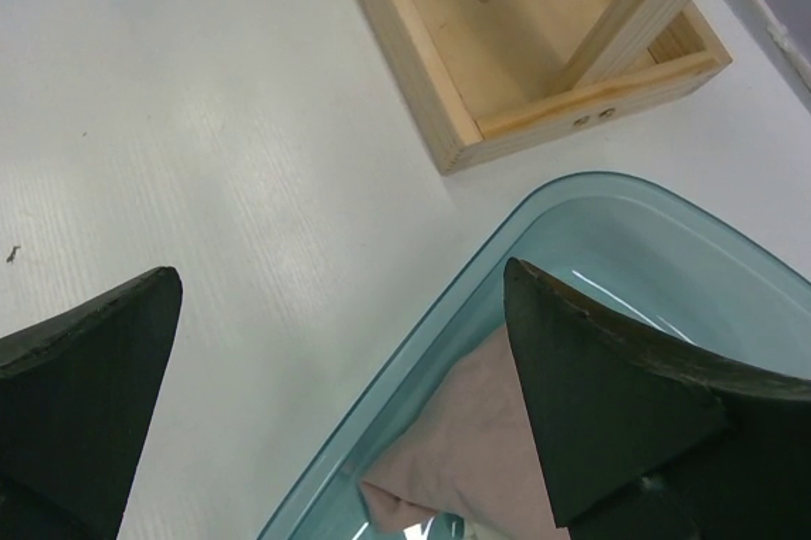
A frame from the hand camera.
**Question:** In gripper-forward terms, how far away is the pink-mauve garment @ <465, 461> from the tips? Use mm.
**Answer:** 7 millimetres

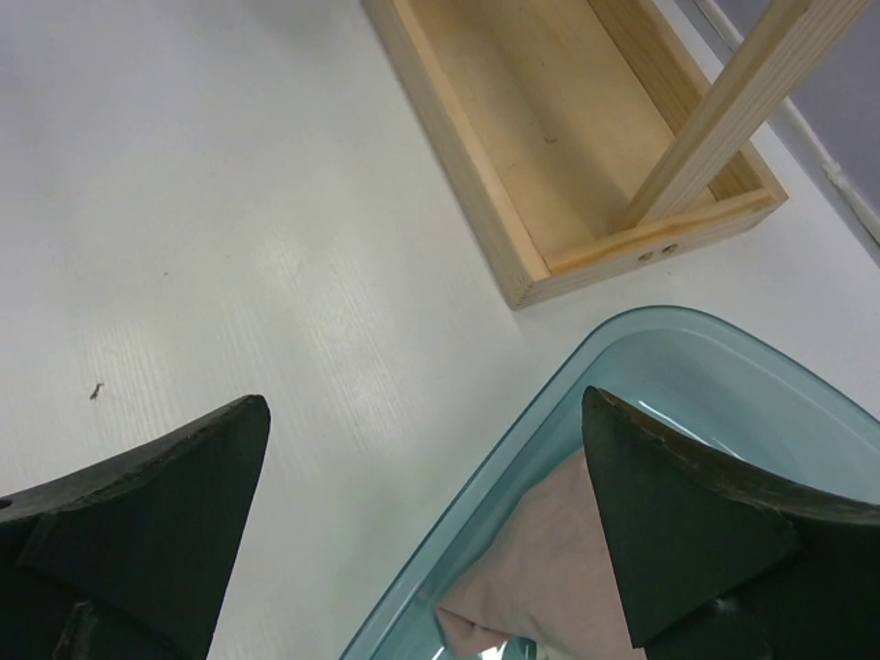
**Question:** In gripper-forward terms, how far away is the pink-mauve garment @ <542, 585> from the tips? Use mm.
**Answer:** 7 millimetres

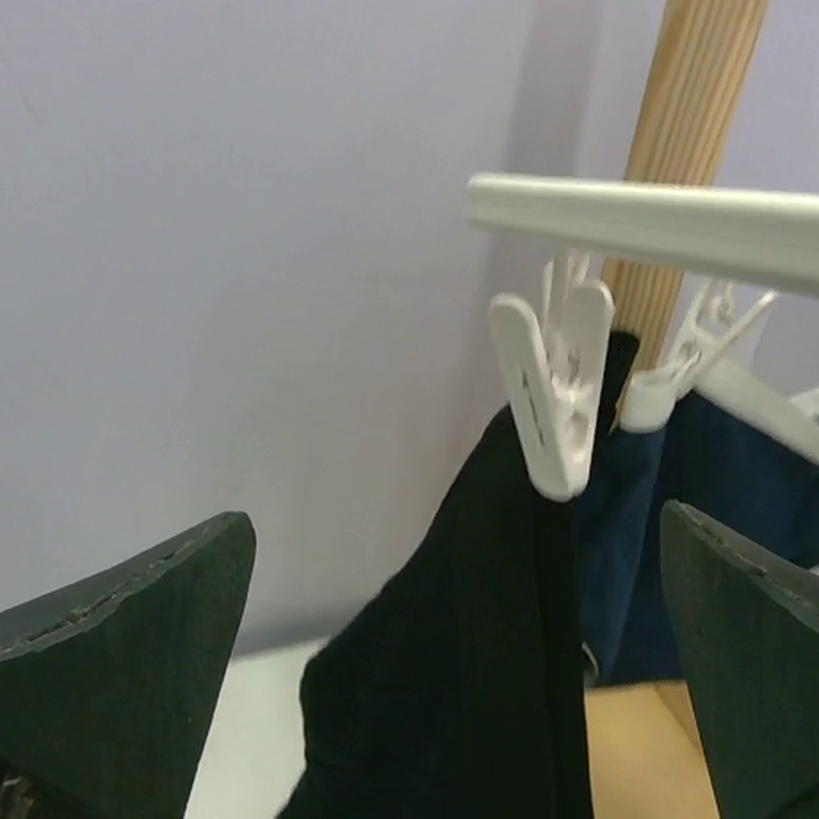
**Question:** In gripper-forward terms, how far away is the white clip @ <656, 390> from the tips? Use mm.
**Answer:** 95 millimetres

